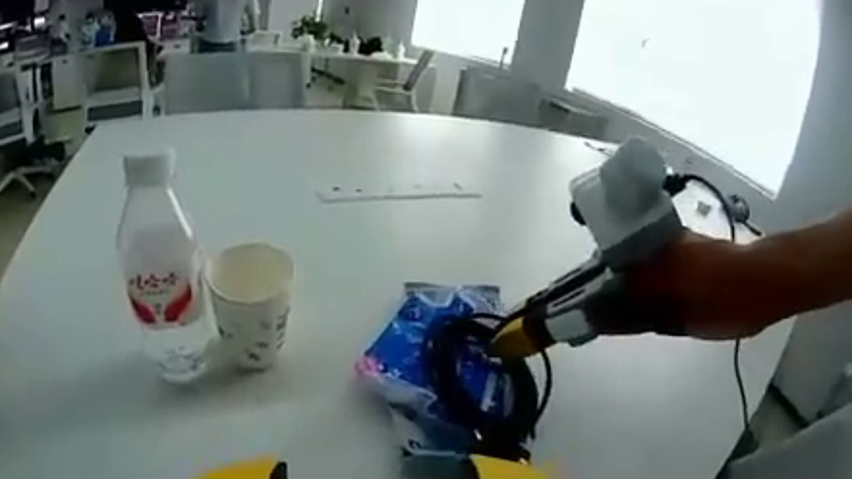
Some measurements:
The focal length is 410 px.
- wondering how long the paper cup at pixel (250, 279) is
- Maybe 9.7 cm.
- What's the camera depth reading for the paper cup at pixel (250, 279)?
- Somewhere near 29.9 cm.
